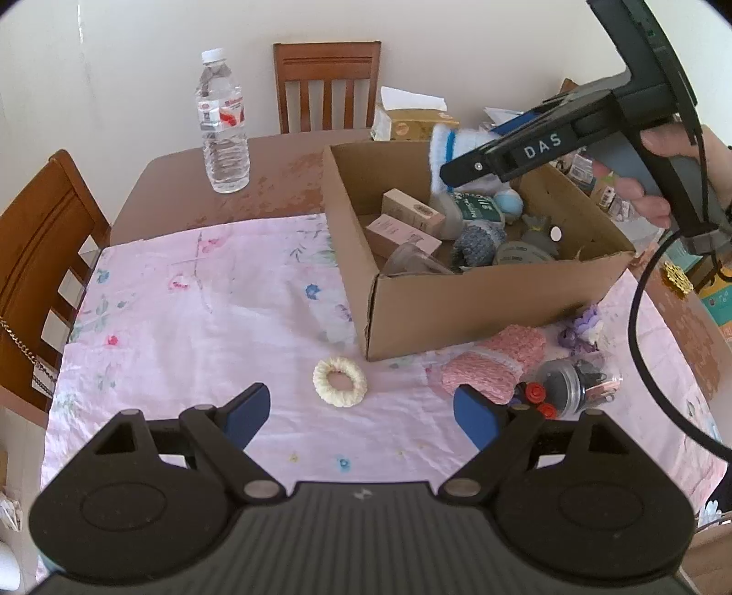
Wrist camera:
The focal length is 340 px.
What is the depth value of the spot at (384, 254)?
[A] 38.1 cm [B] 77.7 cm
A
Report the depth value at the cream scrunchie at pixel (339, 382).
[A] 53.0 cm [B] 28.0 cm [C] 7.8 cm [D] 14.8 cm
B
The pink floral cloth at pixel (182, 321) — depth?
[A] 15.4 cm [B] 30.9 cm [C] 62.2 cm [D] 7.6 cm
B
